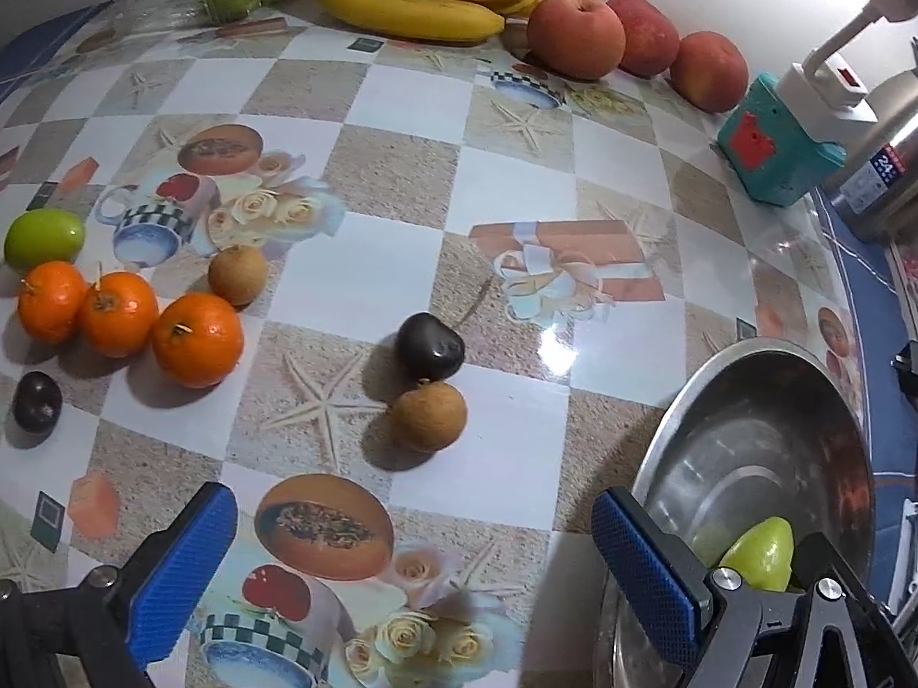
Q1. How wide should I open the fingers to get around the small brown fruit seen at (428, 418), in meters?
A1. 0.028m

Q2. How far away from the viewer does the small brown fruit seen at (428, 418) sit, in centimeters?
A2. 14.4cm

